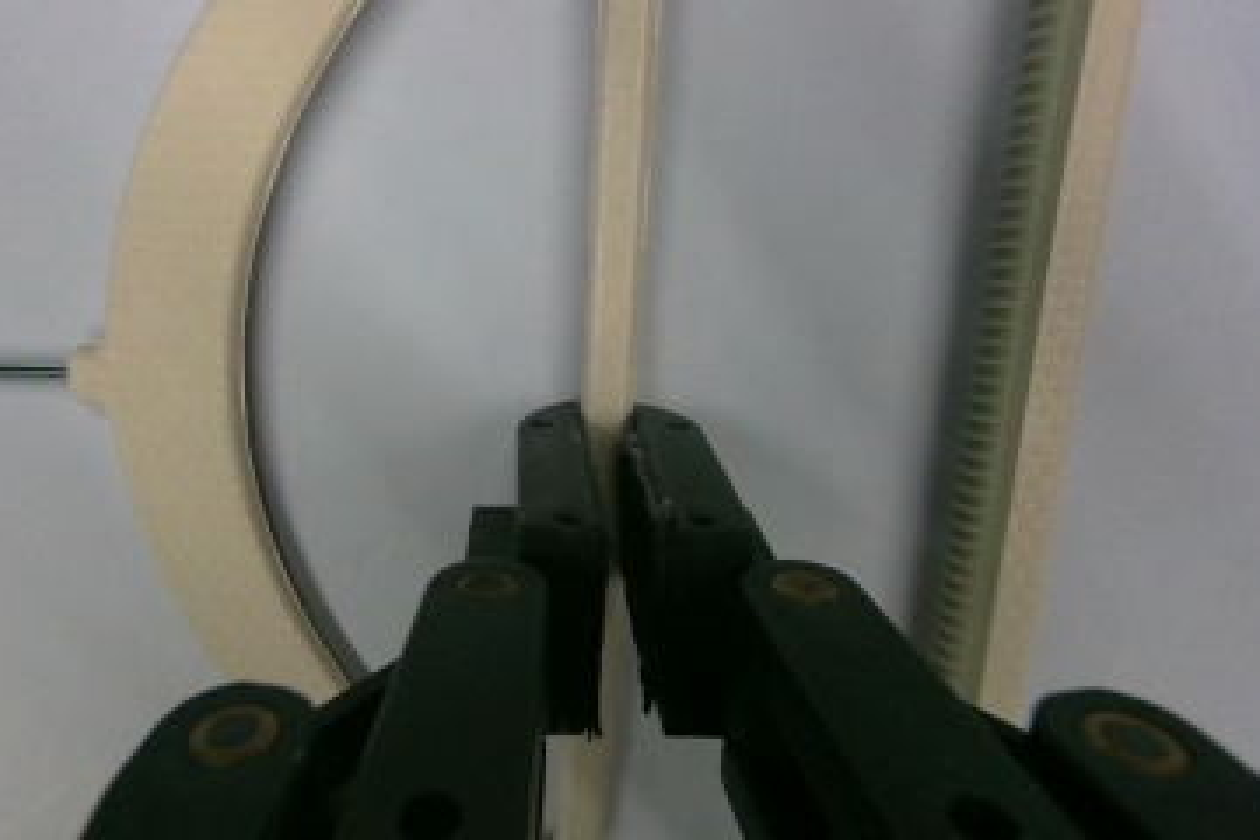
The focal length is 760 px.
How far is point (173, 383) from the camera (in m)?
0.10
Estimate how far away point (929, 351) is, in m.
0.10
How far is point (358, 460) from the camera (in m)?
0.11
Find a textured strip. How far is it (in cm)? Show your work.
Pixel: (1027, 369)
Opposite edges: (976, 343), (1076, 359)
Apparent span = √((1076 − 976)² + (359 − 343)²) = 101 px
Physical span ≈ 1.2 cm
Distance from the camera = focal length × physical span / apparent span = 760 × 1.2 / 101 = 9.0 cm
